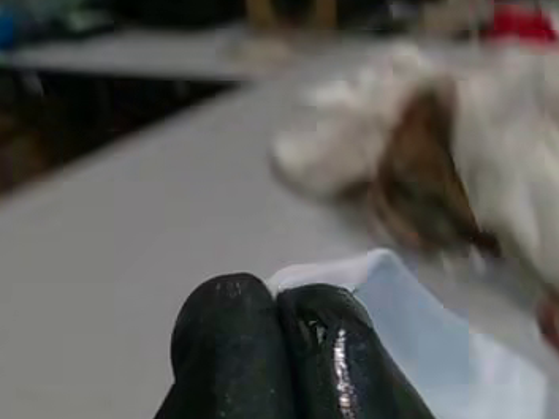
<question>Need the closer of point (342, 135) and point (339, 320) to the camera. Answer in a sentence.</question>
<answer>Point (339, 320) is nearer the lens.</answer>
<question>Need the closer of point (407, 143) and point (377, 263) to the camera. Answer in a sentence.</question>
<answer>Point (377, 263) is nearer the lens.</answer>
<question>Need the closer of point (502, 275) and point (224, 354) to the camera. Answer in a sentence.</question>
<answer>Point (224, 354) is nearer the lens.</answer>
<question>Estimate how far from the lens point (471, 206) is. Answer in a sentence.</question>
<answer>That's 0.526 m.</answer>
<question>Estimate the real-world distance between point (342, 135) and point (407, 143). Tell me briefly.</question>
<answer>Around 0.100 m, point to point.</answer>
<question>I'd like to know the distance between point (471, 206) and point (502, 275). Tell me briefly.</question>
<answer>Somewhere around 0.060 m.</answer>
